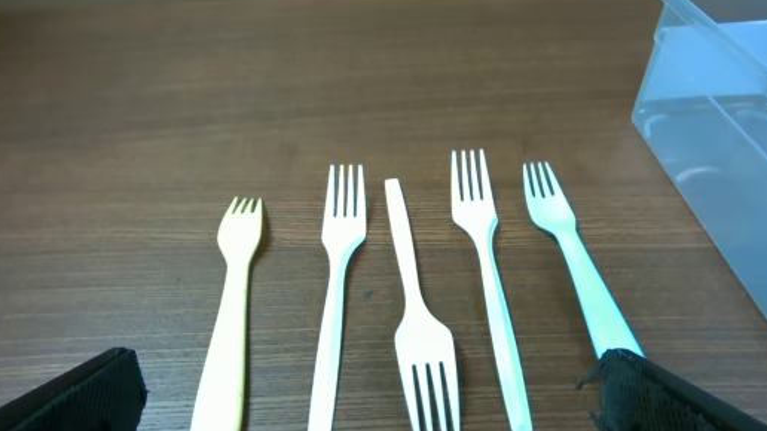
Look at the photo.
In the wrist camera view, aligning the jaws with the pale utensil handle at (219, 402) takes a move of 7.1 cm left and 10.9 cm down.
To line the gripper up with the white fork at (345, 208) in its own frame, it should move 1.8 cm left and 6.8 cm down.
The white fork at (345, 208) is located 21.8 cm from the end effector's fingertips.
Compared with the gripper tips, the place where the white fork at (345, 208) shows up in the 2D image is higher.
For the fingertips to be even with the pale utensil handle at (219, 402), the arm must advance 8.8 cm.
